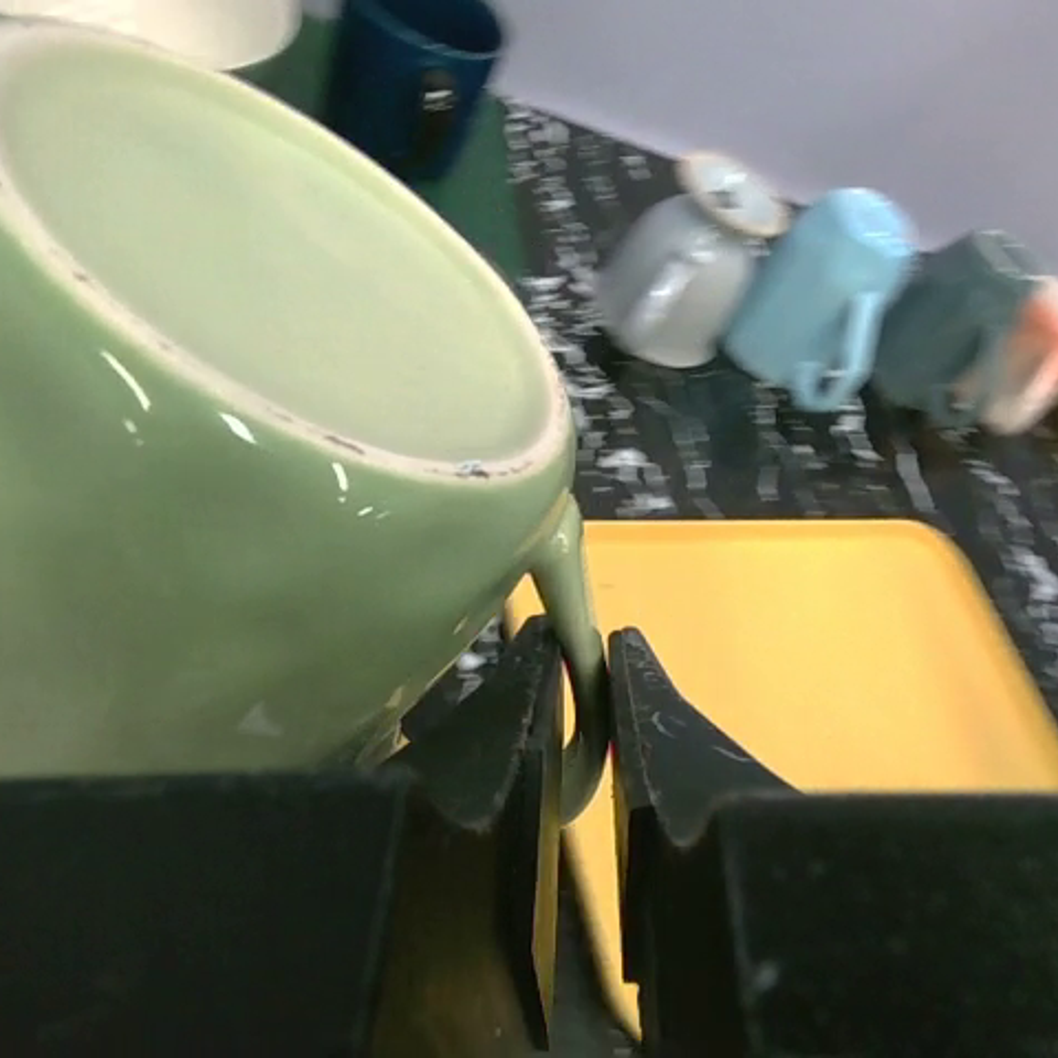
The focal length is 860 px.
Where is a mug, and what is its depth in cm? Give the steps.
Location: (805, 325)
Edges: (780, 385), (882, 197)
Size in pixels = √((882 - 780)² + (385 - 197)²) = 214 px
Real size ≈ 12.5 cm
Distance from the camera = focal length · real size / size in pixels = 860 · 12.5 / 214 = 50.2 cm
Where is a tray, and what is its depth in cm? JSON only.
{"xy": [845, 644], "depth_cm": 45.2}
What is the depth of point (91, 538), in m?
0.070
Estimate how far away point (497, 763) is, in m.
0.086
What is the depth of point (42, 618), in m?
0.074
